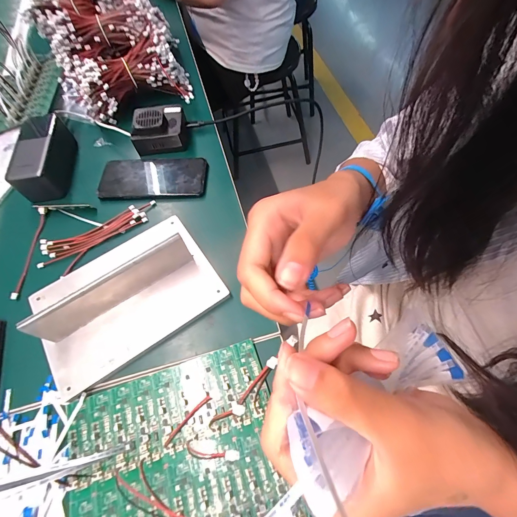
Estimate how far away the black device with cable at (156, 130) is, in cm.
45.1
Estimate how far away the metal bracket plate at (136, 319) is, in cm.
33.0
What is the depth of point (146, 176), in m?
0.438
